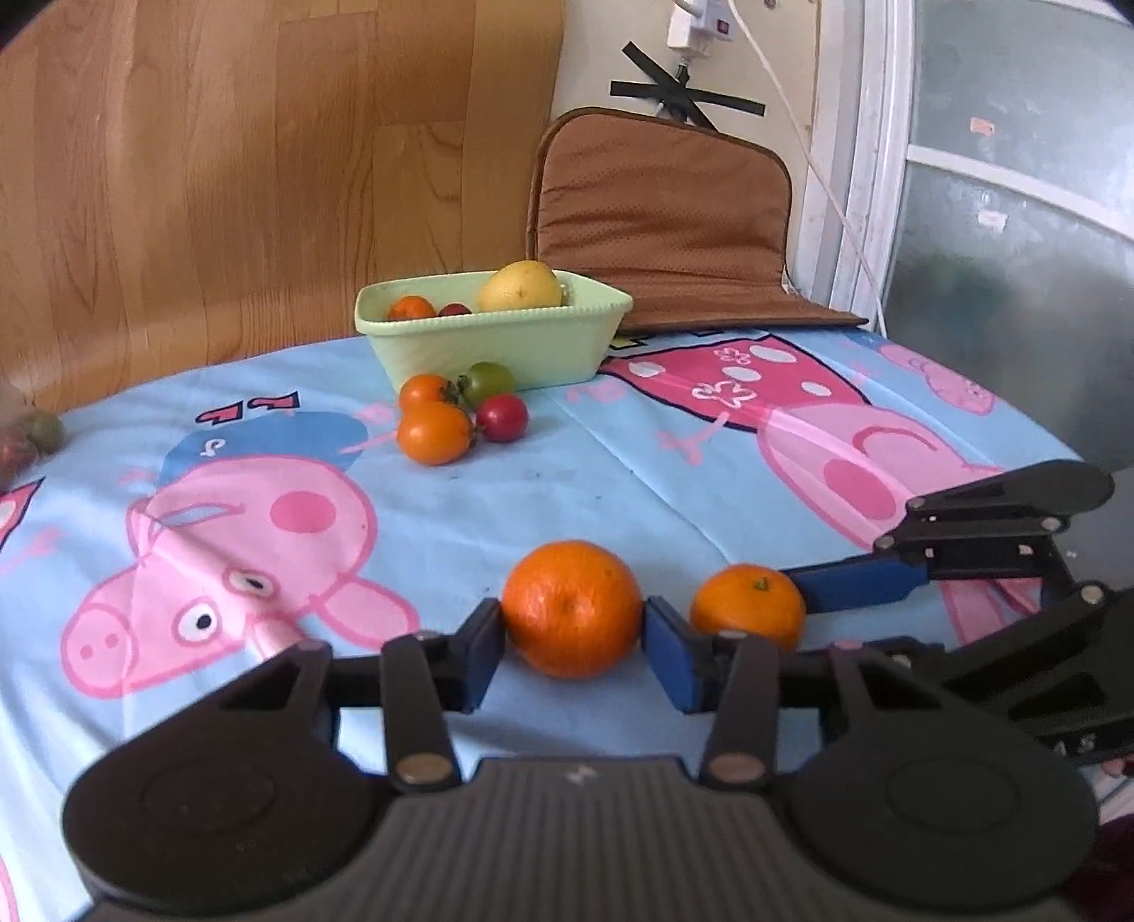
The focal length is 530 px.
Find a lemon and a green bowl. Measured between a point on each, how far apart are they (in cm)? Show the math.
Lemon: pixel (521, 285), depth ≈ 36.9 cm
Green bowl: pixel (495, 340), depth ≈ 28.6 cm
Difference in the image plane ≈ 6.7 cm
Depth difference = 36.9 − 28.6 = 8.3 cm
Distance = √(difference in the image plane² + depth difference²) = √(6.7² + 8.3²) = 10.7 cm
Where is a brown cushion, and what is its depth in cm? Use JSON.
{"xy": [666, 227], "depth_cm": 55.0}
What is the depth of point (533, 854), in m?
0.044
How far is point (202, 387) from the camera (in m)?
0.328
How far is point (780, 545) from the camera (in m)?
0.211
